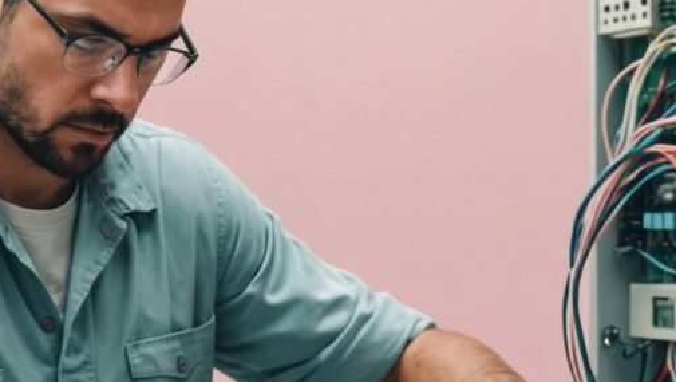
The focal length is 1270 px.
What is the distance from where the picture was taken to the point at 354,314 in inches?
77.0

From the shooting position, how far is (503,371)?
69.7 inches

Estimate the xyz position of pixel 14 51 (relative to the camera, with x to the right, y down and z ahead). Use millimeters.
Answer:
(-430, -185, 1662)

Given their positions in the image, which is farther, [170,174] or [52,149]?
[170,174]

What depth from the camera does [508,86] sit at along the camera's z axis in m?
3.24

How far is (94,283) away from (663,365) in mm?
828

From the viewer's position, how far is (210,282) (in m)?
1.96

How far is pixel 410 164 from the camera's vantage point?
3.22 metres

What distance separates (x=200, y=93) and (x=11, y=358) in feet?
4.97

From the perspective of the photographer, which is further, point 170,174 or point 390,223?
point 390,223

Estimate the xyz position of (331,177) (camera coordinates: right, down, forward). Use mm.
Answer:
(-18, -33, 3186)

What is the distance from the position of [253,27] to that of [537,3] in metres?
0.72

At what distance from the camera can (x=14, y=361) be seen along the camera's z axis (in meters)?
1.67

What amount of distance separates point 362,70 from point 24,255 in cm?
164

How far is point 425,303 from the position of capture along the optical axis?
324 centimetres

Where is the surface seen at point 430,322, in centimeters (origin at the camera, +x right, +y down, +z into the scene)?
(14, 20, 195)

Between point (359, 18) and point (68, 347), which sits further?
point (359, 18)

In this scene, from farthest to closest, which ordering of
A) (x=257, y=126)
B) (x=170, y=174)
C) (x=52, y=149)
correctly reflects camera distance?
(x=257, y=126)
(x=170, y=174)
(x=52, y=149)

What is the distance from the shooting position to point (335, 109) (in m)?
3.19

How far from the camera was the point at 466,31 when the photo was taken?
3.24 meters

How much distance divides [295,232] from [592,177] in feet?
4.30

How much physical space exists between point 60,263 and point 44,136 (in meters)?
0.21

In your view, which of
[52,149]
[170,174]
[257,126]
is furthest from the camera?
[257,126]
